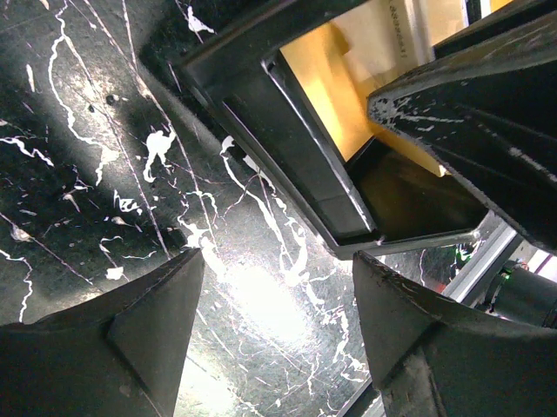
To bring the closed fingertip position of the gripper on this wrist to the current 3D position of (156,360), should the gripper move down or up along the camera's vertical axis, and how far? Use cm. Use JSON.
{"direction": "down", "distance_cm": 2.3}

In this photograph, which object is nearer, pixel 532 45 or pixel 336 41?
pixel 532 45

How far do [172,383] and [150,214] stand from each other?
0.213 ft

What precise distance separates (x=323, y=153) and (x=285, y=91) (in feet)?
0.088

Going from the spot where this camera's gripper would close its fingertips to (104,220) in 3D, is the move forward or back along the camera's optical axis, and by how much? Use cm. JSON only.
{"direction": "back", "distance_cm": 2.0}

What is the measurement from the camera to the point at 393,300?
94 millimetres

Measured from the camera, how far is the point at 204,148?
142mm

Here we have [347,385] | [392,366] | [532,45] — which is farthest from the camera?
[347,385]

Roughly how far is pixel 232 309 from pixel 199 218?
0.060m

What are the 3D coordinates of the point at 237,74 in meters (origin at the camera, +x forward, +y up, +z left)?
(0.102, 0.042, 0.013)

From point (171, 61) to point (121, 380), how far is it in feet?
0.343

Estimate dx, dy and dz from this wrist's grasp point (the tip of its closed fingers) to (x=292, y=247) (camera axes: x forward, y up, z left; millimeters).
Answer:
(45, -1, -9)

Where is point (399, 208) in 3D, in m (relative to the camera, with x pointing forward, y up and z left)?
(0.150, 0.001, -0.053)

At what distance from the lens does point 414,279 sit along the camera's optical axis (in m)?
0.299

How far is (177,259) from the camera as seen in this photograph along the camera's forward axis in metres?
0.125

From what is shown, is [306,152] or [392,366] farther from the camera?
[306,152]

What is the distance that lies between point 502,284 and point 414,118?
36.9cm

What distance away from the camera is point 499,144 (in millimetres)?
97

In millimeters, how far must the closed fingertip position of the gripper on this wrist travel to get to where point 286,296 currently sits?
66

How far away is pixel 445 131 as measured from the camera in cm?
10.9

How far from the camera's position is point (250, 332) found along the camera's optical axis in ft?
0.651

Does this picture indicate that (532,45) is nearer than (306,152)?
Yes

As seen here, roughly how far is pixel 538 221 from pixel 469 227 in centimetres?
3.2

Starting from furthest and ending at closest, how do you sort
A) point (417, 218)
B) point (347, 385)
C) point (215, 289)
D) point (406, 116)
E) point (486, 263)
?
point (486, 263), point (347, 385), point (215, 289), point (417, 218), point (406, 116)

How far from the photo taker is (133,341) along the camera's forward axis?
8.0cm

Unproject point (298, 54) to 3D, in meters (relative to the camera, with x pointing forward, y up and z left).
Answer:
(0.142, 0.066, -0.008)

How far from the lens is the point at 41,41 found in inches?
3.96
